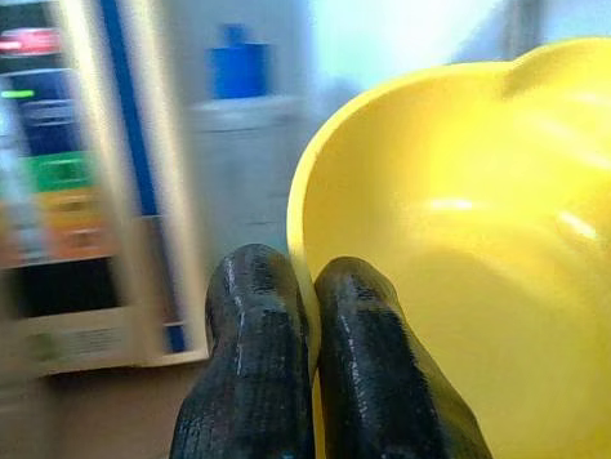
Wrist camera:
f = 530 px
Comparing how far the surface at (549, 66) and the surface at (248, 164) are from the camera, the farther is the surface at (248, 164).
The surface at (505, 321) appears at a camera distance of 14.7 cm.
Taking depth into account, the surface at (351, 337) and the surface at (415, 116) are 9.2 cm apart.
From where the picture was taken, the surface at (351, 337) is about 7.2 cm away.
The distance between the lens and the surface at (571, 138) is 16.1 cm.
